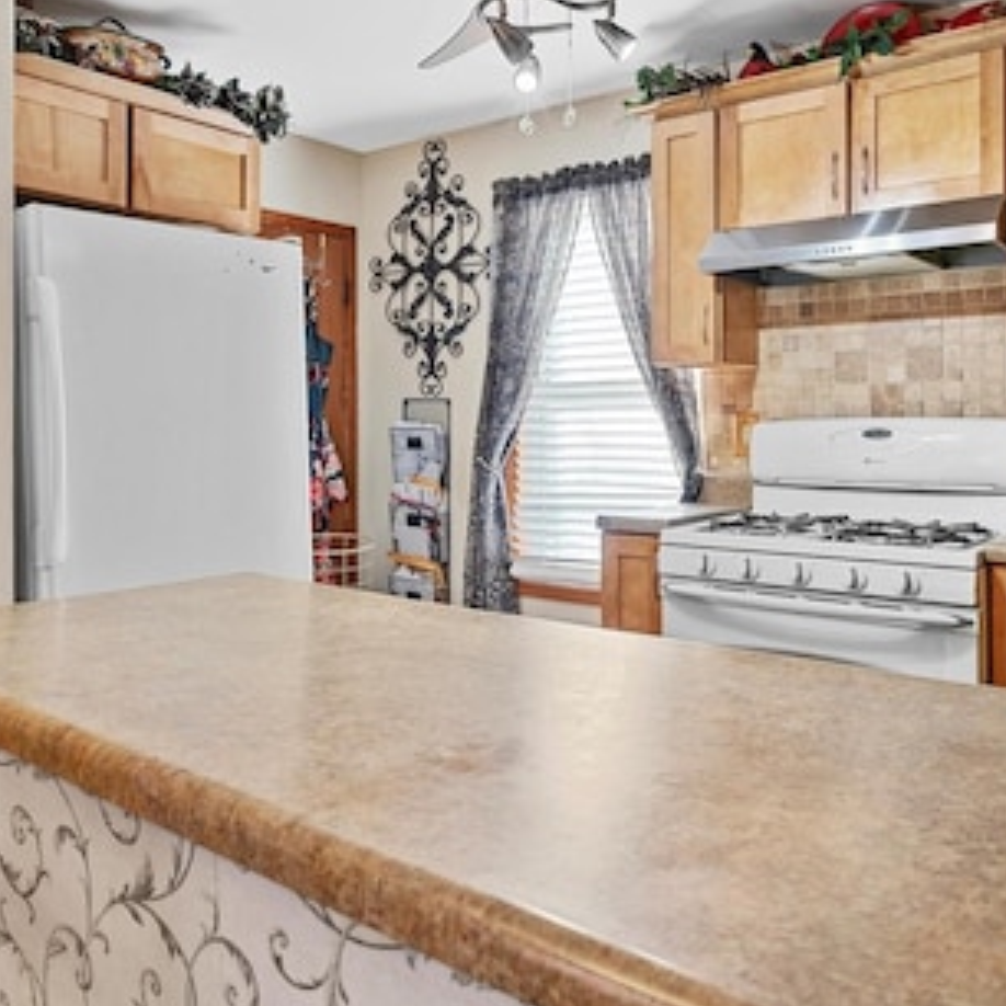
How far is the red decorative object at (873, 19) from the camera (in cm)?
304.9
